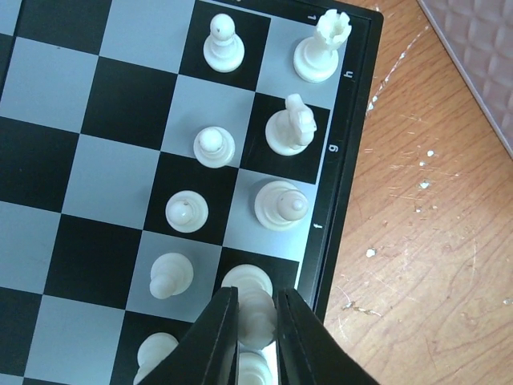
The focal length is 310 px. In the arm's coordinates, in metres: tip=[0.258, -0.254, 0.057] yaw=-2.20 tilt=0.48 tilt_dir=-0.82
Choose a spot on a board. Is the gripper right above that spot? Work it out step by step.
Board: pixel (111, 90)
Where the gripper would land: (258, 308)
Offset right in the image ~ -0.054 m
Offset up in the image ~ 0.077 m
Image right, in the arm's axes = (cos(yaw), sin(yaw)) = (cos(-2.20), sin(-2.20)) = (-0.589, -0.808)
Image up, in the arm's axes = (-sin(yaw), cos(yaw)) = (0.808, -0.589)
Move = offset right * image right + offset up * image up = -0.054 * (-0.589, -0.808) + 0.077 * (0.808, -0.589) = (0.094, -0.002) m
Goal = tip + move = (0.258, -0.254) + (0.094, -0.002) = (0.352, -0.256) m
Distance to move = sqrt(0.094**2 + (-0.002)**2) = 0.094 m
Lined up (within 0.02 m)? 0.094 >= 0.02, so no
